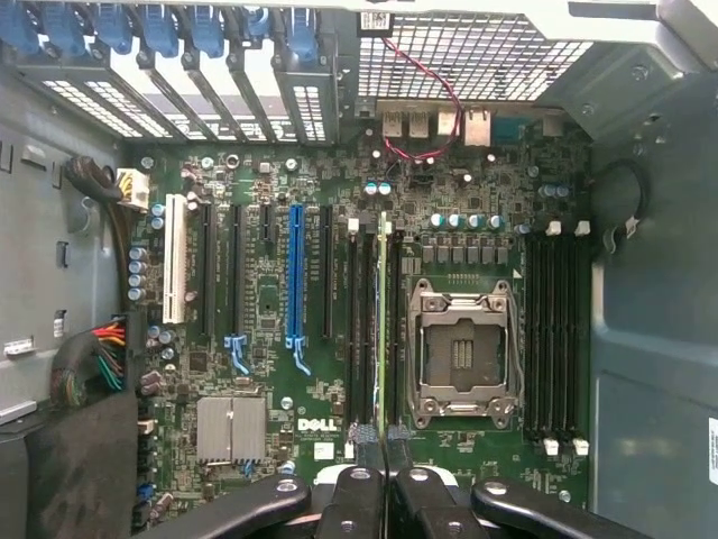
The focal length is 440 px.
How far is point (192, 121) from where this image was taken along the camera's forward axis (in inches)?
10.53

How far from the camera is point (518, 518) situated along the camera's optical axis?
0.273 feet

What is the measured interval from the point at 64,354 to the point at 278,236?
0.143 m

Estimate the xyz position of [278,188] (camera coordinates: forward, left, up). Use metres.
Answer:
(0.308, 0.055, 0.060)

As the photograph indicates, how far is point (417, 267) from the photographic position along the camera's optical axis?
0.308 metres

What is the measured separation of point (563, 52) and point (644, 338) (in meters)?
0.168

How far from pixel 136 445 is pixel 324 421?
4.75 inches

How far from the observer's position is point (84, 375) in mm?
250

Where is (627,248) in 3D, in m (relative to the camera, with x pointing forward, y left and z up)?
(0.275, -0.169, 0.016)

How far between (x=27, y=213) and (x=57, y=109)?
0.205 feet

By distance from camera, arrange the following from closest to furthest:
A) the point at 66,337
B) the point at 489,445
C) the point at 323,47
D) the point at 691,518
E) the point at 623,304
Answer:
the point at 323,47
the point at 691,518
the point at 66,337
the point at 623,304
the point at 489,445

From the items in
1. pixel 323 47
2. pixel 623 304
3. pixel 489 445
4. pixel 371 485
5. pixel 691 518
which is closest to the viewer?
pixel 371 485

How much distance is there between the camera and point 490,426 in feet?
1.007

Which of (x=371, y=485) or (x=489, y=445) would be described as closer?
(x=371, y=485)

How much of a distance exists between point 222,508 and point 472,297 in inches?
9.84

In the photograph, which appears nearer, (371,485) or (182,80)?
(371,485)

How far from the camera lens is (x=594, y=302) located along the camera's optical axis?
0.310 m

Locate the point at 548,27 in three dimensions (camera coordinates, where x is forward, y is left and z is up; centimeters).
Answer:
(17.4, -7.6, 9.8)

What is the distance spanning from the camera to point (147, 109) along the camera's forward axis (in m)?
0.247

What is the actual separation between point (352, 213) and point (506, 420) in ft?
0.586

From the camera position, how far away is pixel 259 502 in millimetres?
83

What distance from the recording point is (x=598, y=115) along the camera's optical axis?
0.245 m

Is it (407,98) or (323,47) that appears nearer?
(323,47)
